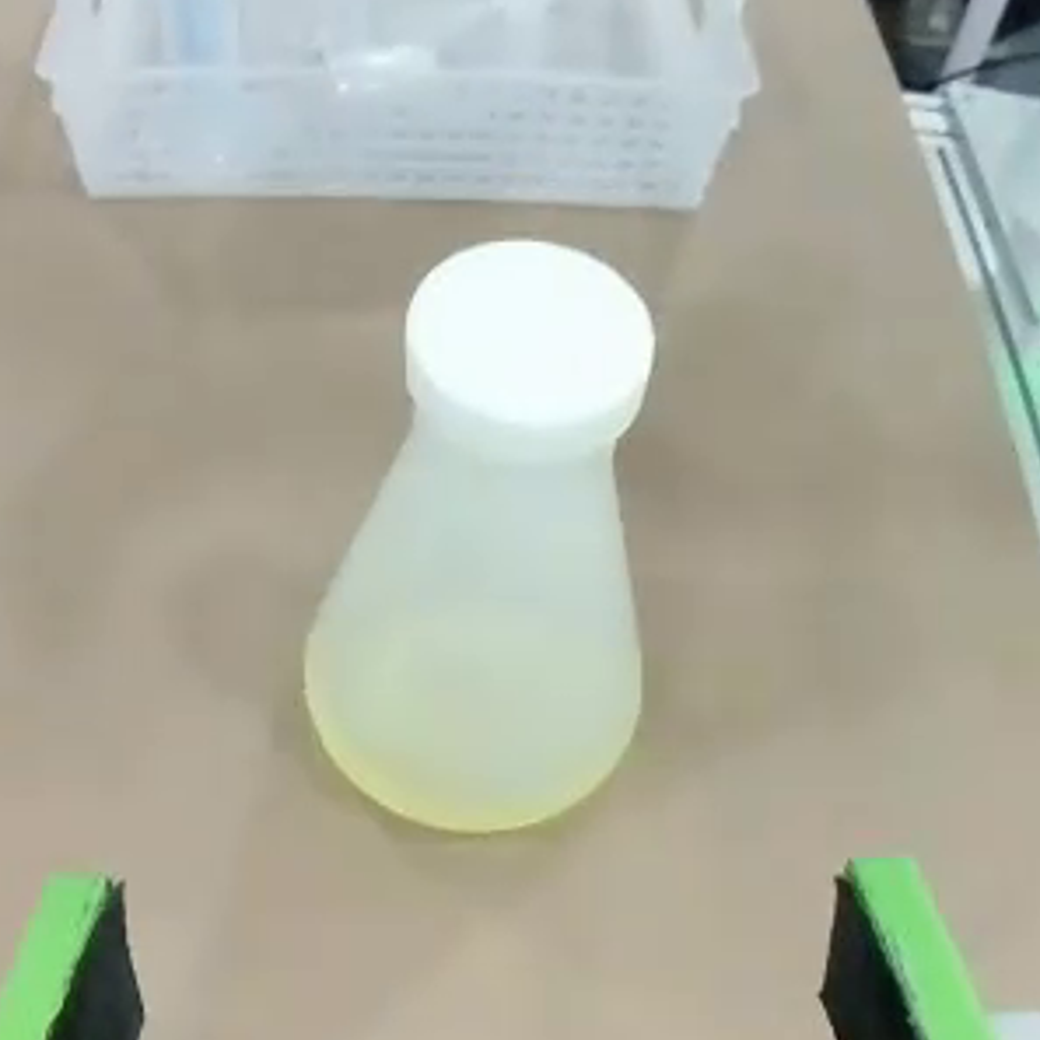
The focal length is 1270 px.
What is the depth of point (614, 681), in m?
0.340
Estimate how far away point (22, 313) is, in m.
0.469
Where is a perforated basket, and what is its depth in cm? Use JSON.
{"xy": [618, 110], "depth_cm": 47.8}
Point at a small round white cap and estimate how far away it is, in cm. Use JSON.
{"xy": [527, 330], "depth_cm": 25.1}
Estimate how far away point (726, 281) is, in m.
0.512
